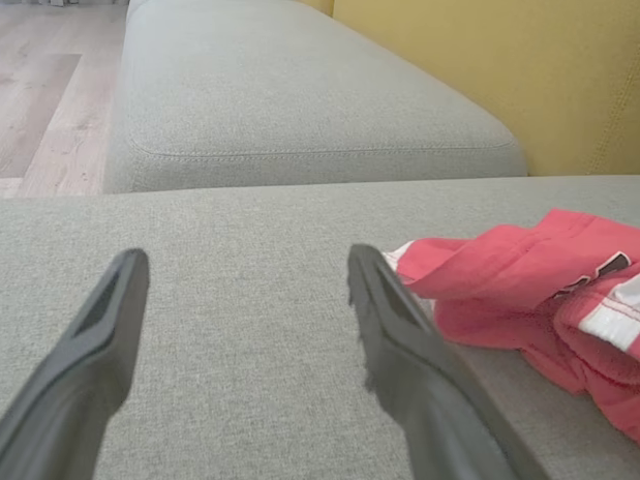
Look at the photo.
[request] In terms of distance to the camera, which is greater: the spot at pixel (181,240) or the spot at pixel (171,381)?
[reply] spot at pixel (181,240)
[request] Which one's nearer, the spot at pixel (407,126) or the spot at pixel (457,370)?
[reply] spot at pixel (457,370)
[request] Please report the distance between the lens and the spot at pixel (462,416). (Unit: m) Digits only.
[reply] 0.073
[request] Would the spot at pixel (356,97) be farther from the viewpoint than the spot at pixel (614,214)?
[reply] yep
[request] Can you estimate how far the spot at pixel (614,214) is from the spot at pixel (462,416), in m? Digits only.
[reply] 0.440
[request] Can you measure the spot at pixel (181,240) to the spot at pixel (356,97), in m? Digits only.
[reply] 0.435
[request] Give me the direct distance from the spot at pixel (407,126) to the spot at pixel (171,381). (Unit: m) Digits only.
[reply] 0.522
